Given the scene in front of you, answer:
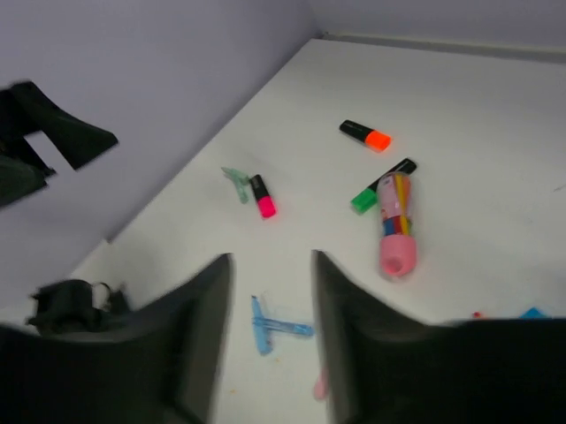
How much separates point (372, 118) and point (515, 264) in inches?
12.94

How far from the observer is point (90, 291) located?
52.6 cm

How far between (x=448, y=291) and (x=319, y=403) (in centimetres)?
18.6

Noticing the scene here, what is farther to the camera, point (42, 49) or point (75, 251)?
point (75, 251)

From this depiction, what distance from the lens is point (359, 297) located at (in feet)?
0.310

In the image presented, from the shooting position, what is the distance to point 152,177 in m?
0.805

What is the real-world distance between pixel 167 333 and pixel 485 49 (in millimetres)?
674

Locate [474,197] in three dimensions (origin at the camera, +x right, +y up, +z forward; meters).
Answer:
(0.233, 0.021, 0.426)

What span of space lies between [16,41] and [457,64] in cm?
73.0

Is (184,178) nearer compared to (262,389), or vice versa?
(262,389)

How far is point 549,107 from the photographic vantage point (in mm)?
446

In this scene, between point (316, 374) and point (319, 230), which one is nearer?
point (316, 374)

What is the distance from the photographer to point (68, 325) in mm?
489

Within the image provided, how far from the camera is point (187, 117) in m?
0.785

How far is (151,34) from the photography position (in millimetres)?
674

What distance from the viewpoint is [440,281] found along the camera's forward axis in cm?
39.0

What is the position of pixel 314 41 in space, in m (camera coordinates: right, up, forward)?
(0.073, 0.425, 0.850)
